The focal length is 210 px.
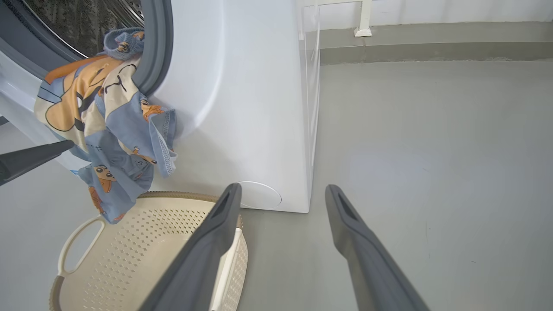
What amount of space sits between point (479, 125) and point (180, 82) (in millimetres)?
744

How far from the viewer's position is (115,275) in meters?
0.38

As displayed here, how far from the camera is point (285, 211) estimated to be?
0.46 m

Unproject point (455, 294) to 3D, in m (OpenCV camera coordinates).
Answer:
(0.291, 0.223, 0.333)

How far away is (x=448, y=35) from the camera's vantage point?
800 mm

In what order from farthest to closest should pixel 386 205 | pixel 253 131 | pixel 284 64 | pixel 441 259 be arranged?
pixel 386 205 → pixel 441 259 → pixel 253 131 → pixel 284 64

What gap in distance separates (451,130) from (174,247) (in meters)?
0.75

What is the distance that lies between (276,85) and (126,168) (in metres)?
0.26

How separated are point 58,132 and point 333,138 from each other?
1.870 feet

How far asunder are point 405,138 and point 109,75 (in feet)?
2.14

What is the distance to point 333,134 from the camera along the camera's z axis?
62.1cm

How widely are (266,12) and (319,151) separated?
43.1cm

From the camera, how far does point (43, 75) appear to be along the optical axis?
11.59 inches

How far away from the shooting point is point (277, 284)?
0.38 metres

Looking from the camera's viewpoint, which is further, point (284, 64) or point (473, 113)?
point (473, 113)

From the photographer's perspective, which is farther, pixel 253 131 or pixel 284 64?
pixel 253 131

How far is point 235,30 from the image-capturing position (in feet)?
0.67

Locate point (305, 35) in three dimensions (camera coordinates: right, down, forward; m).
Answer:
(0.031, -0.128, 0.223)

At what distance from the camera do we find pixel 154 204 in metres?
0.42

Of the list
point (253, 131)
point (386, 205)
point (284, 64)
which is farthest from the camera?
point (386, 205)

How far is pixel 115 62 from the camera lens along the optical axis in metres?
0.30

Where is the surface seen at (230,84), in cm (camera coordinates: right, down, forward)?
(-5.3, -8.5, 24.9)
